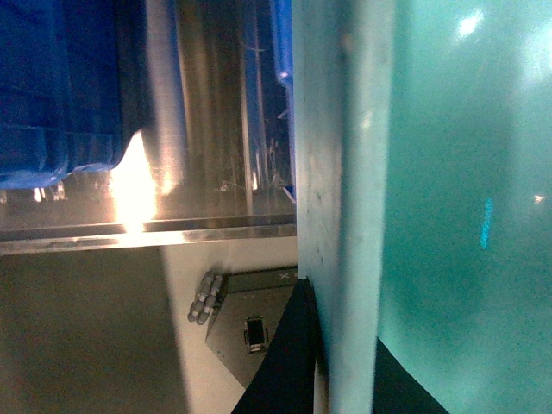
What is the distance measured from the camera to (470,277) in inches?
6.00

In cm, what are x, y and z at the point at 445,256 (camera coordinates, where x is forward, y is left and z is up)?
(15.0, -6.9, -1.8)

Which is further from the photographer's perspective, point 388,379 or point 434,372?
point 434,372

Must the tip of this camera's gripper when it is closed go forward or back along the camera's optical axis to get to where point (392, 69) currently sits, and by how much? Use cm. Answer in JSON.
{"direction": "forward", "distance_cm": 3.1}

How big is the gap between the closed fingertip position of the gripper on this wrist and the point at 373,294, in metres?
0.045

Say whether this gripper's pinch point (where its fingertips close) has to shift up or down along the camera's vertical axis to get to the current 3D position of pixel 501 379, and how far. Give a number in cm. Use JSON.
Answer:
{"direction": "down", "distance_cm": 5.1}

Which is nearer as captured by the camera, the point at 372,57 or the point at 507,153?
the point at 372,57

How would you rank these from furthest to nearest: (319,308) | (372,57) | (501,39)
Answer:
(501,39) > (319,308) > (372,57)

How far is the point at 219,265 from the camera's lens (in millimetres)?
1050

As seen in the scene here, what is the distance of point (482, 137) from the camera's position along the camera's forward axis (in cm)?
14.3

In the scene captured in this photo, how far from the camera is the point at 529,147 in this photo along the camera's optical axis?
0.146 m

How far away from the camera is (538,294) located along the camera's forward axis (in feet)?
0.511

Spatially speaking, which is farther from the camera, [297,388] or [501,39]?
[501,39]

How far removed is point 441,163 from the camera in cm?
14.3

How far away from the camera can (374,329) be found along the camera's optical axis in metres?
0.068

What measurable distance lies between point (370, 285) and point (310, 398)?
0.080 ft

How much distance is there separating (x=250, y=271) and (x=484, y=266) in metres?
1.004

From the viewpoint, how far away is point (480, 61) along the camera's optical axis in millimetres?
136

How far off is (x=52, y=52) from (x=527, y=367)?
15.64 inches

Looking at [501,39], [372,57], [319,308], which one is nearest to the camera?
[372,57]

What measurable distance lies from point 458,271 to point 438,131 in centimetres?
6.1

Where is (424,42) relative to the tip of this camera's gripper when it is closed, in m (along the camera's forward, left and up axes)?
(0.031, -0.044, 0.088)

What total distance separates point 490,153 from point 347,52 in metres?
0.118

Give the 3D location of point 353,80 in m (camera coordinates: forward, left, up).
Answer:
(0.050, -0.010, 0.019)

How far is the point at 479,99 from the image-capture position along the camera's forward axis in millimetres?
139

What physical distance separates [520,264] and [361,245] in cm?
13.6

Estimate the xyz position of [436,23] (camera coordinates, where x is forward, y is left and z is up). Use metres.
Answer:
(0.130, -0.057, 0.072)
